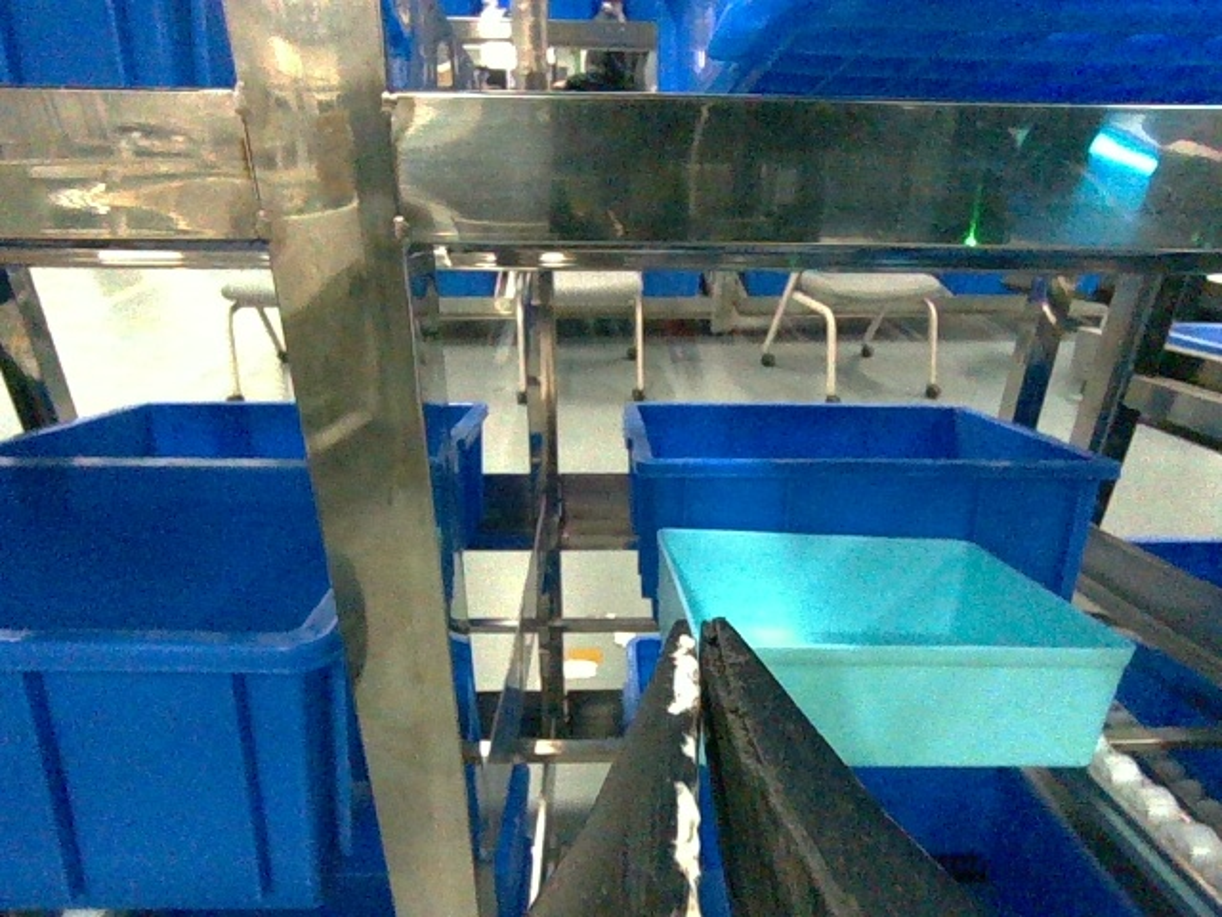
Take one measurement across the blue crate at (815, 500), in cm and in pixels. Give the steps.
Real size ≈ 45.9 cm
Edges: (632, 500), (1095, 500)
Size in pixels = 1095 - 632 = 463 px
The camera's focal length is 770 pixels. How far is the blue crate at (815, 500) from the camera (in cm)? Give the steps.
Distance from the camera = focal length · real size / size in pixels = 770 · 45.9 / 463 = 76.3 cm
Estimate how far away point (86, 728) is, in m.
0.381
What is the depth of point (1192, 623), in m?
0.768
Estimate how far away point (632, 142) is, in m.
0.194
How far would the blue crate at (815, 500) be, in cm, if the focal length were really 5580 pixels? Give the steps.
Distance from the camera = focal length · real size / size in pixels = 5580 · 45.9 / 463 = 553.2 cm
